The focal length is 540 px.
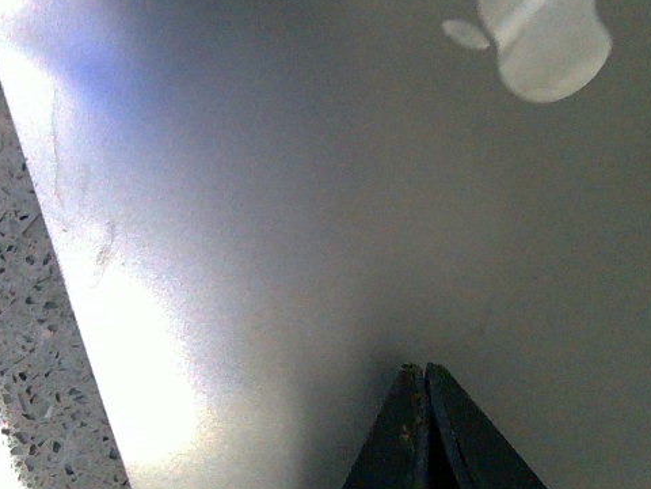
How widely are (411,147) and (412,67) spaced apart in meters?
0.02

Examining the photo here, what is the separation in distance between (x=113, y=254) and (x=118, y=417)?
0.03 meters

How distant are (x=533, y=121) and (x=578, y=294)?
3.6 cm

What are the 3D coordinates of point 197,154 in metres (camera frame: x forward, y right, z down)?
(0.100, -0.023, -0.016)

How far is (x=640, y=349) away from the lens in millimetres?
106

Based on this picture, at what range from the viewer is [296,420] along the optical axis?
100mm

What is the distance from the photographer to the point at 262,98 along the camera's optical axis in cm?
10.1

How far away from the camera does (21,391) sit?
111 millimetres

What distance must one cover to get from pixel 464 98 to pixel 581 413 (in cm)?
6.7

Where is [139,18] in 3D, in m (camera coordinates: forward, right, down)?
(0.101, -0.034, -0.041)

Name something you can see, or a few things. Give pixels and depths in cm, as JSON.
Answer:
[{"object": "logo", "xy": [547, 30], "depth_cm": 10.9}]

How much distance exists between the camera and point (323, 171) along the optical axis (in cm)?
10.2

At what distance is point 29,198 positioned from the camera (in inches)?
4.28

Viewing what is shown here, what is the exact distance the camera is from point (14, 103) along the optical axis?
10.6 cm

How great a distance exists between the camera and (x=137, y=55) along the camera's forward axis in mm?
101
